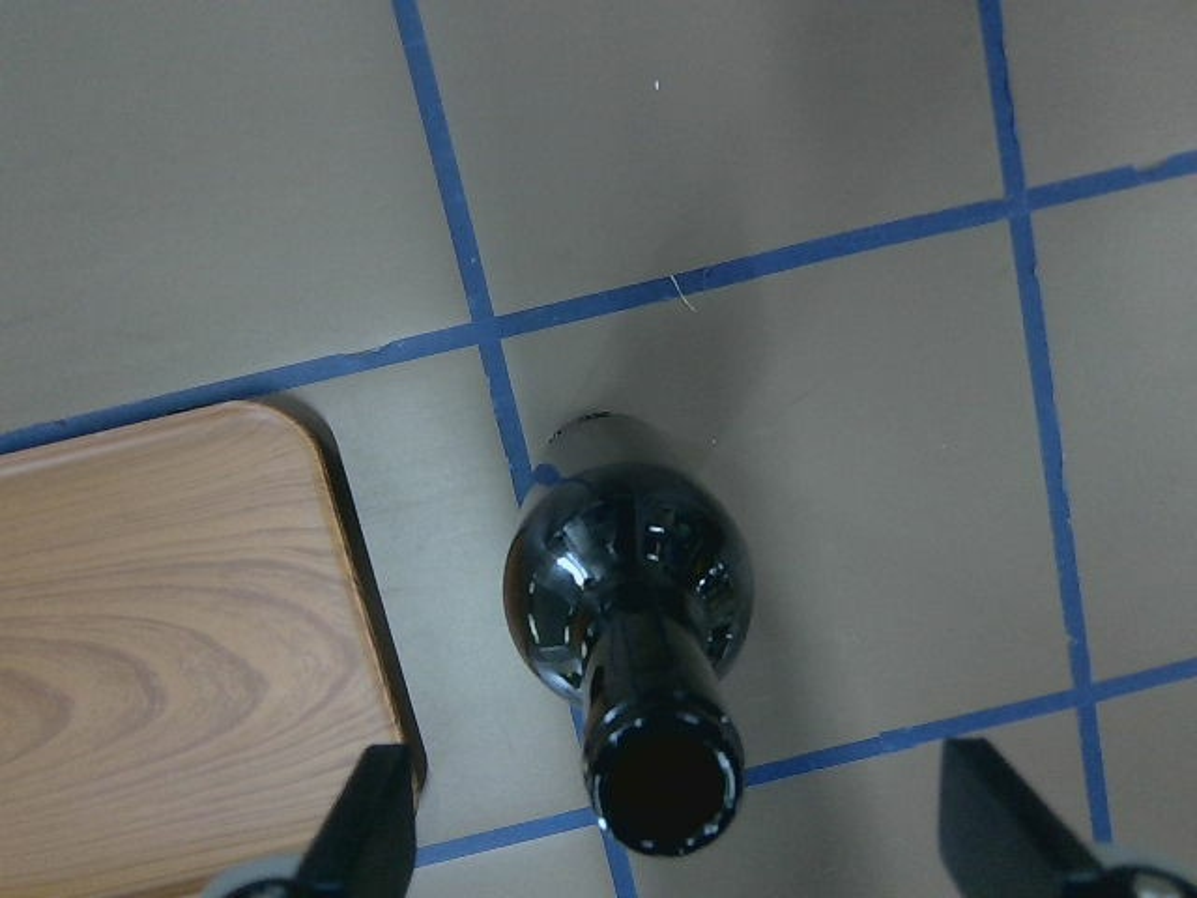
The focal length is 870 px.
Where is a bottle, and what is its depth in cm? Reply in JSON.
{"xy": [625, 579], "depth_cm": 21.9}
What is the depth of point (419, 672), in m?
0.410
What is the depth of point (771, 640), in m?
0.416
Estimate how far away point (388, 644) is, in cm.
40.7
